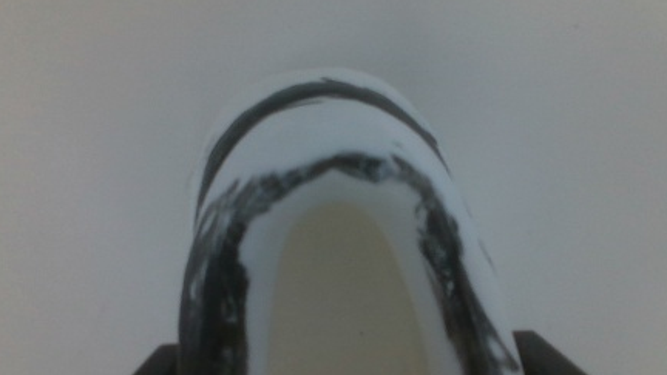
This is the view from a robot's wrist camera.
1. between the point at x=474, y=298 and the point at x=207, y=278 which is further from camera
point at x=474, y=298
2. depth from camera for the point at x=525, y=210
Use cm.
16.0
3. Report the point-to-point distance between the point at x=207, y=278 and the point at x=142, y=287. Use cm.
6.3
